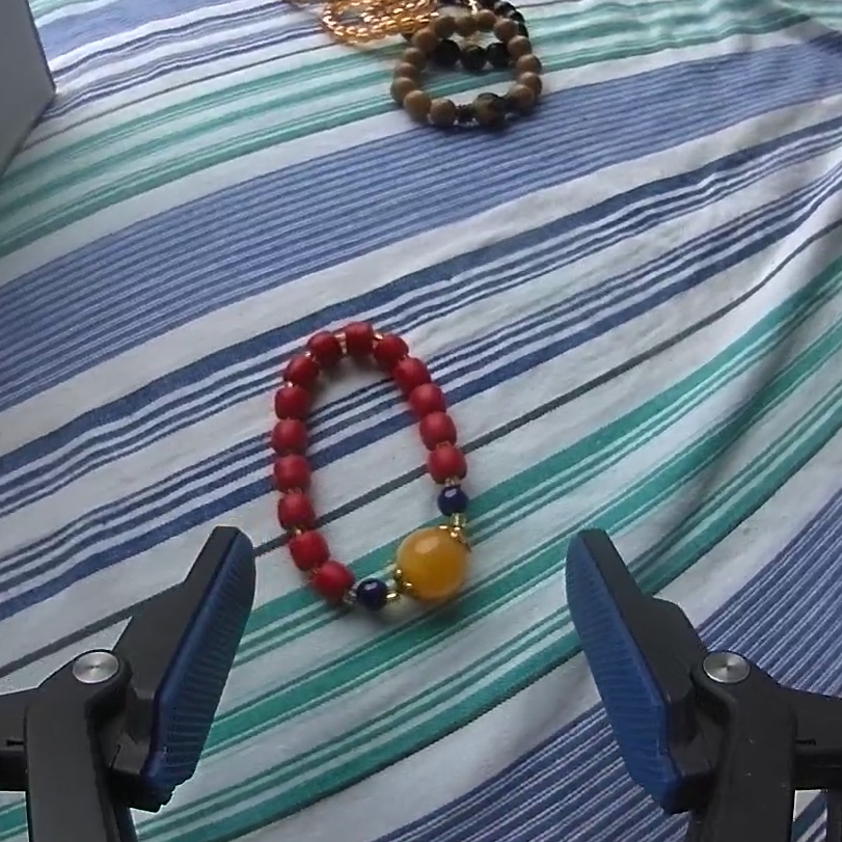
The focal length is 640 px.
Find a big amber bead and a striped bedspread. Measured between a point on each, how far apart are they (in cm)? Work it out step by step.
Big amber bead: at (431, 559), depth ≈ 14.4 cm
Striped bedspread: at (725, 310), depth ≈ 20.4 cm
Gap in the image plane ≈ 12.4 cm
Depth gap = 20.4 - 14.4 = 6.0 cm
Distance = √(gap in the image plane² + depth gap²) = √(12.4² + 6.0²) = 13.8 cm
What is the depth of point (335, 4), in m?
0.286
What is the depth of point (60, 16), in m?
0.295
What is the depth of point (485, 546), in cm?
15.9
